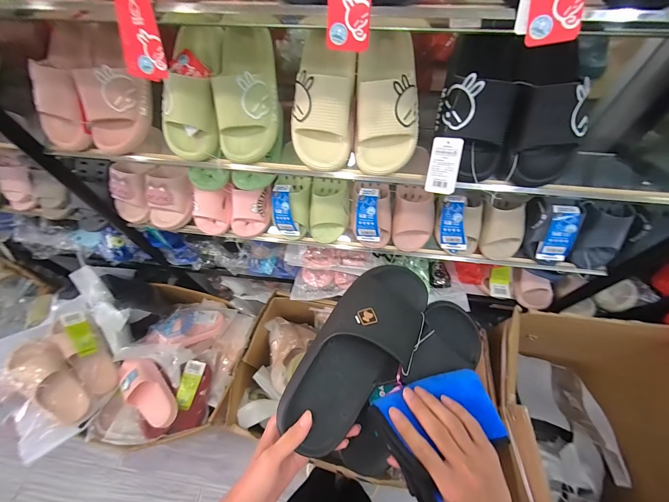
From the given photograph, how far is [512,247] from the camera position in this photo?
718 millimetres

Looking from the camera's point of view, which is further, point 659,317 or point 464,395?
point 659,317

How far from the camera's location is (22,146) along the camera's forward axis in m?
0.604

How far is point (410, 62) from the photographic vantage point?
20.15 inches

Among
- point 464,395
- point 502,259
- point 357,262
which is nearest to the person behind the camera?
point 464,395

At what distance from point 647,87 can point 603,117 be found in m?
0.107

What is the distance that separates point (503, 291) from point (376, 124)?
68.8cm

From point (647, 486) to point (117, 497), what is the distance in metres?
1.959

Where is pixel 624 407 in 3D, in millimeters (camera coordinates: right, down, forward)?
(904, 488, 921)

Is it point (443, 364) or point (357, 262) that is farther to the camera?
point (357, 262)

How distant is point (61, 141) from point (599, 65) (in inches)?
52.31

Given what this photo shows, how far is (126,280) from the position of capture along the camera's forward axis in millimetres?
1154

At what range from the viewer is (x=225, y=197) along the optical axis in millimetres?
777

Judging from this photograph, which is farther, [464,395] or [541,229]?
[541,229]

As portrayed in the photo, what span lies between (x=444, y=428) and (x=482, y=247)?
0.504 meters

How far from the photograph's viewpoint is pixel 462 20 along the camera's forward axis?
0.469 m

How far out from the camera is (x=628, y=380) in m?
0.915

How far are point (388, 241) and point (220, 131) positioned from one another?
46.9cm

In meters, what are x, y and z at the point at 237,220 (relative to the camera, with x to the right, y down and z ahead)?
(-0.260, -0.082, 0.795)

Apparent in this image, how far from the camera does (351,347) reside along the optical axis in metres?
0.416

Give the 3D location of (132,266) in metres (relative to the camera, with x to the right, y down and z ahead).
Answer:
(-0.804, 0.063, 1.175)

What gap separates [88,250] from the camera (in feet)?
3.262

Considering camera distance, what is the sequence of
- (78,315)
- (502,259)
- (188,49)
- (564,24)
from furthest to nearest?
(78,315) > (502,259) > (188,49) > (564,24)
